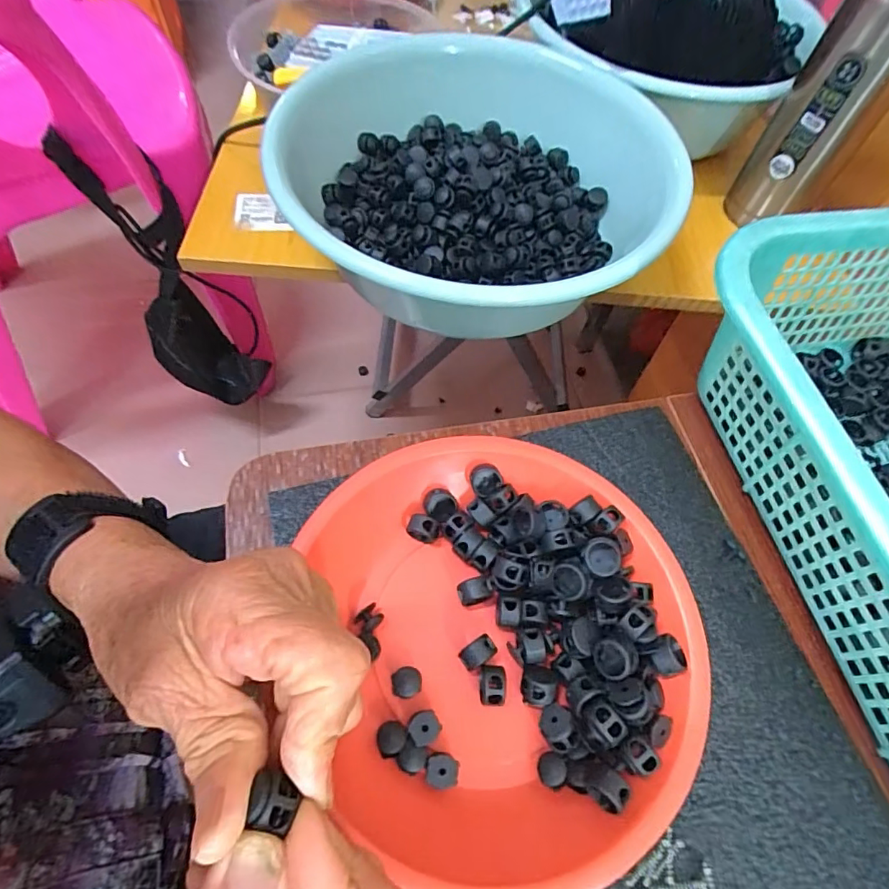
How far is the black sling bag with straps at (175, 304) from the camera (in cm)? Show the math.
Edge pixels: (53, 127), (198, 392)
True span ≈ 41.3 cm
Span in pixels = √((198 - 53)² + (392 - 127)²) = 302 px
Focal length ≈ 520 px
Distance = focal length × true span / span in pixels = 520 × 41.3 / 302 = 71.1 cm
